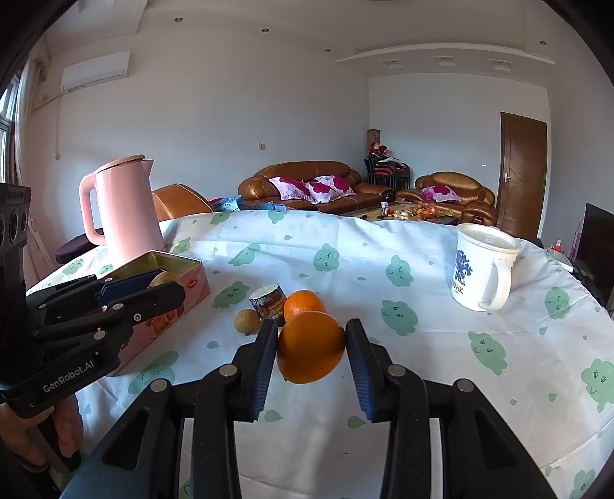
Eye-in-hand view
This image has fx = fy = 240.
Okay, the spot at <289, 443> versus the spot at <242, 298>: which one's closer to the camera?

spot at <289, 443>

From this vantage point, how far off is the spot at <239, 451> (centimeters)? Number only.

12.2

What is the depth value of the spot at <448, 214> (centimeters)? Number only.

197.9

please estimate depth for the spot at <374, 139>
(Unit: centimeters) Number only.

400.3

